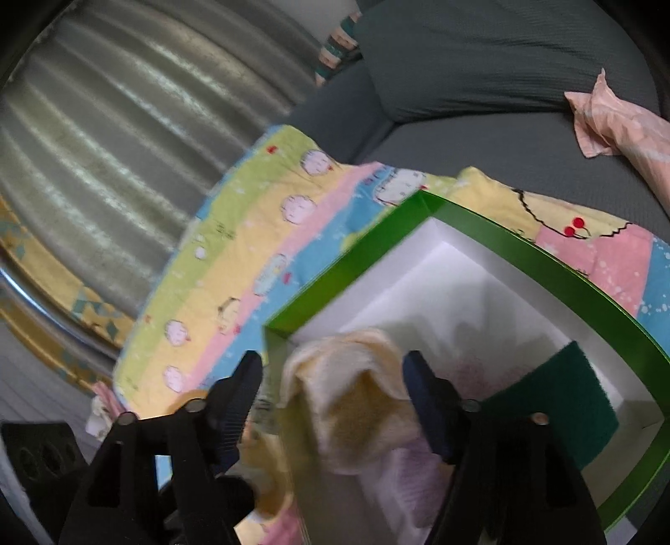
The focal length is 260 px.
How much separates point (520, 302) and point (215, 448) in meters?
0.214

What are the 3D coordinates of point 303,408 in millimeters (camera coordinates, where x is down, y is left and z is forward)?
(96, 24, 189)

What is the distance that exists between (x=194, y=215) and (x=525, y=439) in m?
1.093

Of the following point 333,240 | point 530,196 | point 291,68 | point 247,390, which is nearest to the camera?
point 247,390

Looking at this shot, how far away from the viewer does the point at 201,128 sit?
2.588ft

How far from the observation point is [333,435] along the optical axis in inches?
4.98

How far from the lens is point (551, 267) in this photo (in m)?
0.107

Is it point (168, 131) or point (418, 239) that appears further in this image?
point (168, 131)

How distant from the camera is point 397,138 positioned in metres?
0.547

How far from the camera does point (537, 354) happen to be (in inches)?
5.38

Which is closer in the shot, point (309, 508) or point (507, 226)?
point (309, 508)

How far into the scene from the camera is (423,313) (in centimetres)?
22.6

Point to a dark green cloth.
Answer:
[556,398]

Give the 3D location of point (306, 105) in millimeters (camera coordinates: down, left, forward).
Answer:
(-494, 73, 578)

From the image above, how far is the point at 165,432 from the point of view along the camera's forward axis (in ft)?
0.199

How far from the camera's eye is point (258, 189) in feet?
1.835

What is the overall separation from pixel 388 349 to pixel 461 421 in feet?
0.258

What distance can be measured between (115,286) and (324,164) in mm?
956
